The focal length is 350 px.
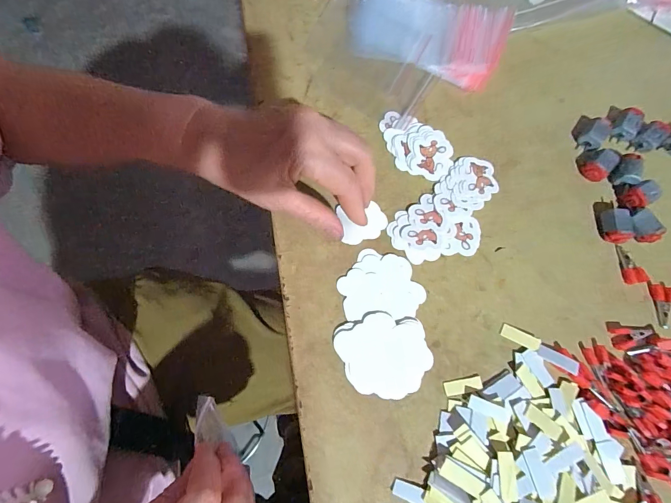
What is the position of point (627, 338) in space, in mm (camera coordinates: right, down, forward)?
(226, 67, 274)

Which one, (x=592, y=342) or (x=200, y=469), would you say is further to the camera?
(x=592, y=342)

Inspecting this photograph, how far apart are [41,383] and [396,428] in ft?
0.80

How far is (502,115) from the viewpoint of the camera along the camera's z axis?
340mm

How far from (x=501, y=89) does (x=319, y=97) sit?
0.18m

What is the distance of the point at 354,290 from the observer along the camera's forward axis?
28.2cm

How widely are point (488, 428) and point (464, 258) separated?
0.416 feet

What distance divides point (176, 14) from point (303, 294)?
63.12 inches

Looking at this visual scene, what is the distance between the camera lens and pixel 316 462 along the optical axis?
0.25m

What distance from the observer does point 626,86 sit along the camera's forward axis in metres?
0.35

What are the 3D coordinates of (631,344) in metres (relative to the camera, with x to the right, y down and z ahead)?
(0.227, 0.071, 0.271)

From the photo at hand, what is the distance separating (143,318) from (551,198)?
1.371ft

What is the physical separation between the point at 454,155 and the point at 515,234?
0.09 m

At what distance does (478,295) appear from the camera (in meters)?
0.29

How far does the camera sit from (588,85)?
0.36m

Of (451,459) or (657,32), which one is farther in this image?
(657,32)

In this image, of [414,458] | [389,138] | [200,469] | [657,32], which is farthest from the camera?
[657,32]

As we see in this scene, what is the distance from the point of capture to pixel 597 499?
0.762 ft

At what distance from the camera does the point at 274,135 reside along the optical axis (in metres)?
0.23

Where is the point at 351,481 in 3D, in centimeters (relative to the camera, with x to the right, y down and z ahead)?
(1.1, 16.0, 24.5)

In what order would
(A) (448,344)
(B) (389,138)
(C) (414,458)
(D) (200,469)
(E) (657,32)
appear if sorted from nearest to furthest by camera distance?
(D) (200,469) → (C) (414,458) → (A) (448,344) → (B) (389,138) → (E) (657,32)

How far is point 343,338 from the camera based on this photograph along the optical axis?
10.55 inches

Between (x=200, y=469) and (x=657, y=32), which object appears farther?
(x=657, y=32)
